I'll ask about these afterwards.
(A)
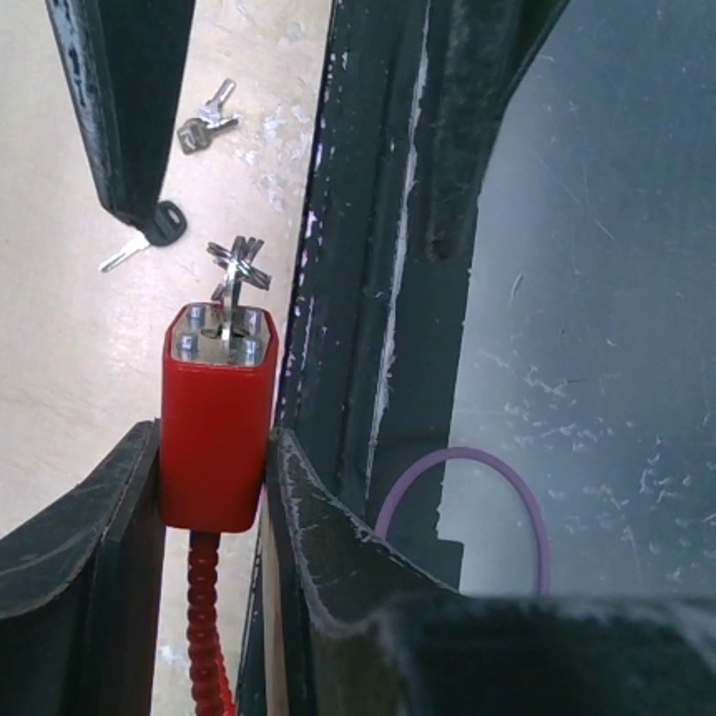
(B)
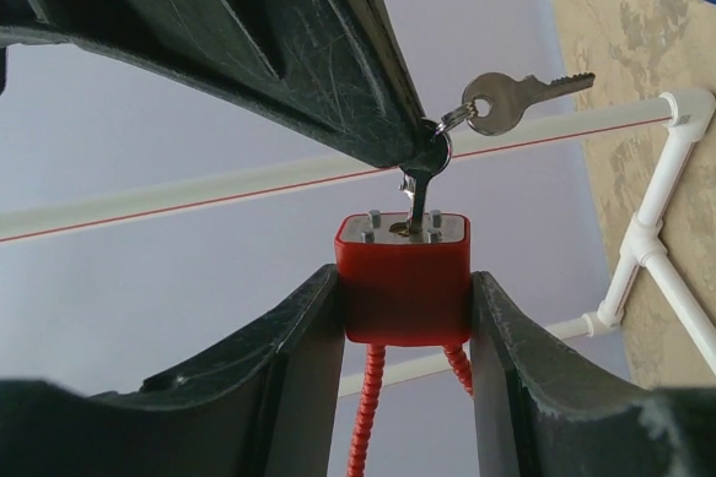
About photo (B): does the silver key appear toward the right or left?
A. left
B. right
B
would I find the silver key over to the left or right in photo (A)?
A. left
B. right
A
